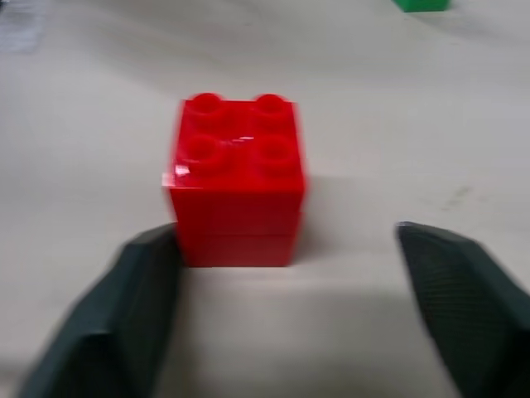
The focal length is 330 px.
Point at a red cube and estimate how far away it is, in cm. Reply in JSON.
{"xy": [236, 178], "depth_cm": 7.4}
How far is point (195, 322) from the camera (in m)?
0.086
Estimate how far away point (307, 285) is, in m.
0.092
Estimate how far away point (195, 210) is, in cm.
7.6
